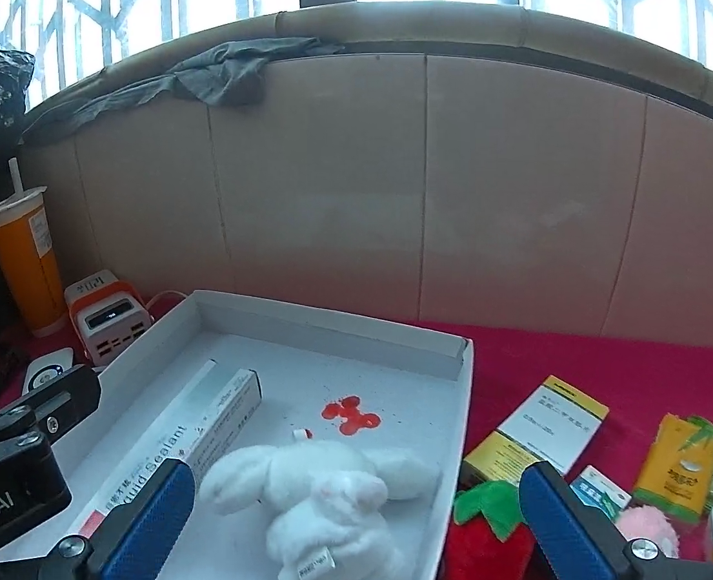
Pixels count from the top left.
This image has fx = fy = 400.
Looking through the camera, pixel (x=462, y=369) is about 28.7 centimeters away.
The real-world distance between pixel (x=462, y=369) and pixel (x=465, y=500) is approximately 13.2 centimeters.
Pixel (x=276, y=50) is farther from the camera than pixel (x=308, y=456) by 12.4 centimeters.
distance from pixel (x=308, y=456) to pixel (x=355, y=347) is roughly 15.0 centimeters
Measured from the camera, pixel (x=465, y=500) is 16.4 centimeters away.
Of the two, pixel (x=368, y=119) and pixel (x=66, y=266), the farther is pixel (x=66, y=266).
